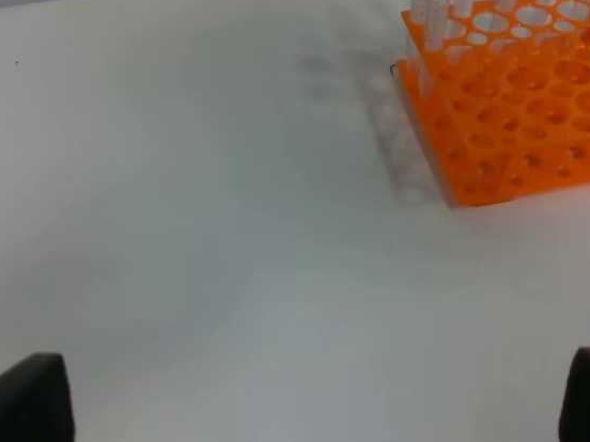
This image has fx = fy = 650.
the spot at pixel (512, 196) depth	46 centimeters.
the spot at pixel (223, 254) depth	44 centimeters.
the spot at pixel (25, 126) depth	51 centimeters.
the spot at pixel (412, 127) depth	51 centimeters.
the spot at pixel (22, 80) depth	55 centimeters.
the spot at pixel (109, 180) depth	48 centimeters.
